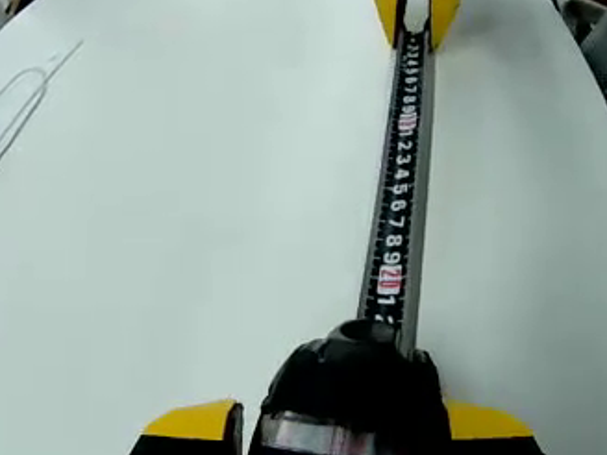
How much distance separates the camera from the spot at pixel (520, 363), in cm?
14.3 centimetres
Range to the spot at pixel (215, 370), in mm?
170 millimetres
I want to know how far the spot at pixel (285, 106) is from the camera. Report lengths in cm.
26.3 centimetres
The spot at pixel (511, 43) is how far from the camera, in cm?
26.9 centimetres
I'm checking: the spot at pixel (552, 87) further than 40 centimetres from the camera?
no
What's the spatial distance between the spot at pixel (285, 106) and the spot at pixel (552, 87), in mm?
196 millimetres
